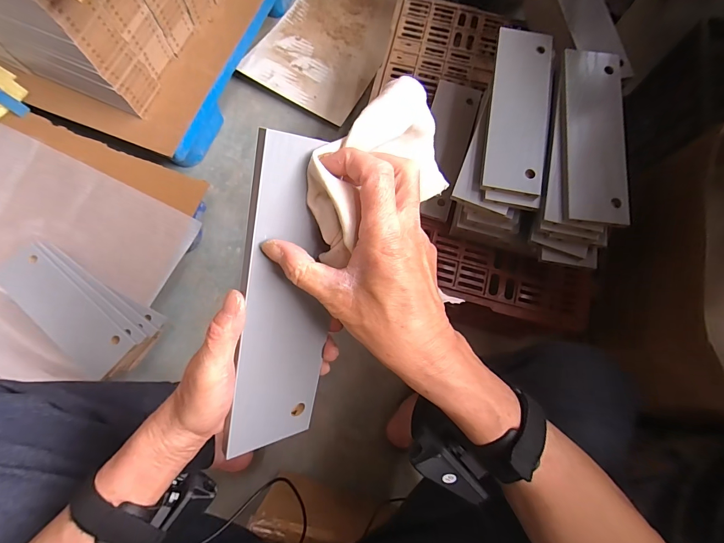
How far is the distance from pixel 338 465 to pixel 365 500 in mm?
81

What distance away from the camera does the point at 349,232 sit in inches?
9.36

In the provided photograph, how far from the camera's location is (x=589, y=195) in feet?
1.589

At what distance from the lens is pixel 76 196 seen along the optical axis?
2.308 feet

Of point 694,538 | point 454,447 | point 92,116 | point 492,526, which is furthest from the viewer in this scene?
point 92,116

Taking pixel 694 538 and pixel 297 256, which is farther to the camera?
pixel 694 538

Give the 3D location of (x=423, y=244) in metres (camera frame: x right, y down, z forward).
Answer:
(0.042, -0.018, 0.248)

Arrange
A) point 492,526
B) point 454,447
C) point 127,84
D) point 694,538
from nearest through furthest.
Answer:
point 454,447 < point 492,526 < point 694,538 < point 127,84

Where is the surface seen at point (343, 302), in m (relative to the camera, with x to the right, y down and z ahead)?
(-0.012, 0.021, 0.238)

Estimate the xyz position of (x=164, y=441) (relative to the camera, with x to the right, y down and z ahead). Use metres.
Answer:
(-0.150, 0.129, 0.276)

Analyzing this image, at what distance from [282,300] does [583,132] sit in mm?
486

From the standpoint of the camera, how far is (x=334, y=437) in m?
0.748

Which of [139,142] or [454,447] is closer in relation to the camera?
[454,447]

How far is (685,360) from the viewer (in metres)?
0.483

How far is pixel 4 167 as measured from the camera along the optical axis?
2.333 feet

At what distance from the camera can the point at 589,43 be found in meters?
0.593

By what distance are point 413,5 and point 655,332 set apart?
0.716 meters

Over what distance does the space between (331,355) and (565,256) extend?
1.270ft

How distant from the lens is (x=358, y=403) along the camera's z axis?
76.2cm

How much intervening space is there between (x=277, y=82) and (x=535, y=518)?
37.49 inches

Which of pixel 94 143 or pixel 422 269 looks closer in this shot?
pixel 422 269

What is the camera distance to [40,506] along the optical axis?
1.004ft

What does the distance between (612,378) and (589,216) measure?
0.228m
